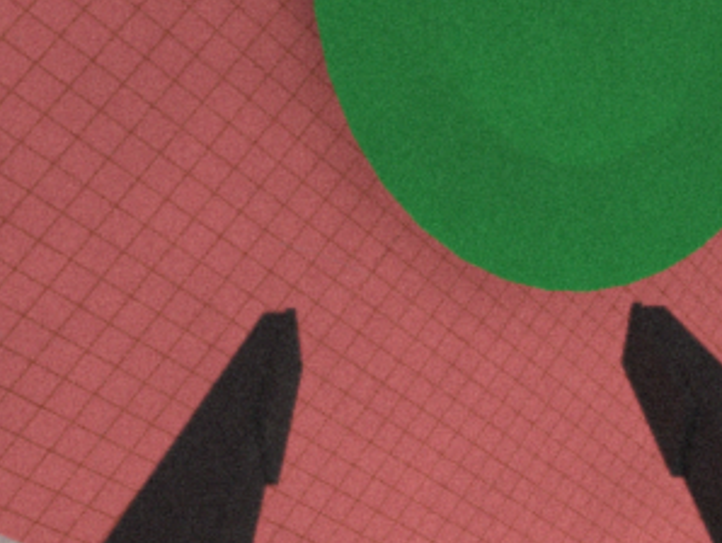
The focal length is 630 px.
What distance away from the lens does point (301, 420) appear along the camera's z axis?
0.837 feet

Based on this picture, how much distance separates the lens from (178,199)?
0.726 feet

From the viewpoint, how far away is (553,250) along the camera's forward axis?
25.6cm

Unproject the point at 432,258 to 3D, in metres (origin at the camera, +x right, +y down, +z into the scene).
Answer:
(0.030, -0.006, 0.257)

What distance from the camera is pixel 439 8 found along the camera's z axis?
229 mm

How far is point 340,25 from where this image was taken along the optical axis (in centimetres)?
20.5

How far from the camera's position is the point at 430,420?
0.274 m

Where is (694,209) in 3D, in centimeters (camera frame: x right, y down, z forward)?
(15.4, -2.8, 27.6)

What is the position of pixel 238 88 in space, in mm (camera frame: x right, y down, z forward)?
(-42, -64, 218)

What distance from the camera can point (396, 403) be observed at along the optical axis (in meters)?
0.267

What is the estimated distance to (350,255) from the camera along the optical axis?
0.246 metres

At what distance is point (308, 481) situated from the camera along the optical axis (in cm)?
26.2
